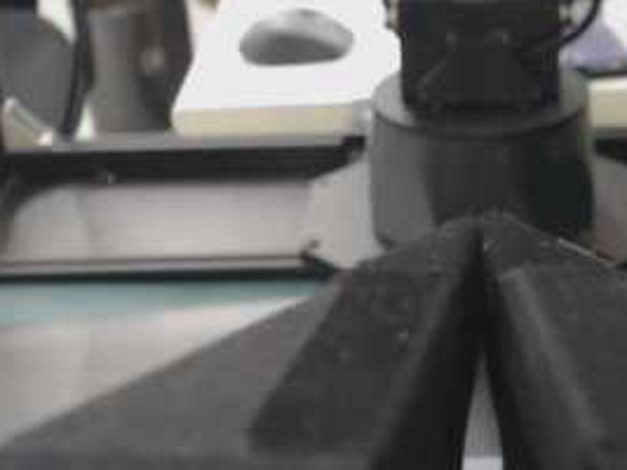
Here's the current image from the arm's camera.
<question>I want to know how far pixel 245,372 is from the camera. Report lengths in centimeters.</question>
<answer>Roughly 10.2 centimetres.</answer>
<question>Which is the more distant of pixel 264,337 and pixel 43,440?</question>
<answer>Pixel 264,337.</answer>
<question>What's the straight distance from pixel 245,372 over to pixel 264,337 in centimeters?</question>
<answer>Roughly 0.9 centimetres.</answer>
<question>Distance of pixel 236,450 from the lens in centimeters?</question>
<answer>Roughly 8.7 centimetres.</answer>
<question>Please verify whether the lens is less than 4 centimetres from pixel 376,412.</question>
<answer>No.</answer>
